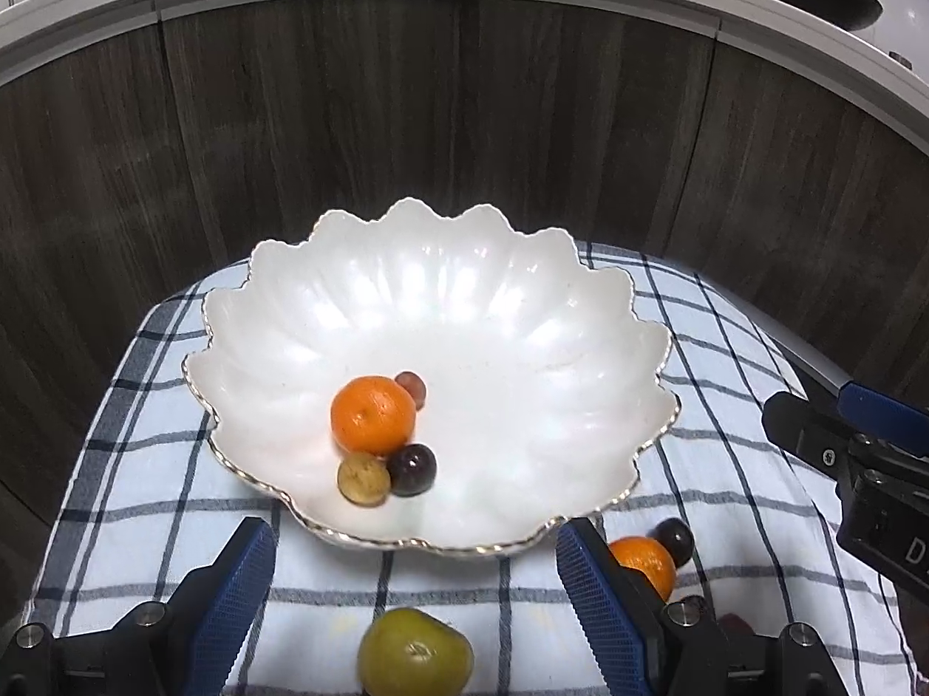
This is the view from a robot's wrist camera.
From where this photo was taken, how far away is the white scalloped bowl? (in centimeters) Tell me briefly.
I'd say 33.9 centimetres.
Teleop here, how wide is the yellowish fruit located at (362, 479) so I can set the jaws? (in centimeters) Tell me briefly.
The yellowish fruit located at (362, 479): about 2.7 centimetres.
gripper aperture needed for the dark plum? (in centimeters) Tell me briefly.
I'd estimate 2.5 centimetres.
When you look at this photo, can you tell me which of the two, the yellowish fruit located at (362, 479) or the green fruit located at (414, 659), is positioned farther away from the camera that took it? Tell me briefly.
The yellowish fruit, by depth.
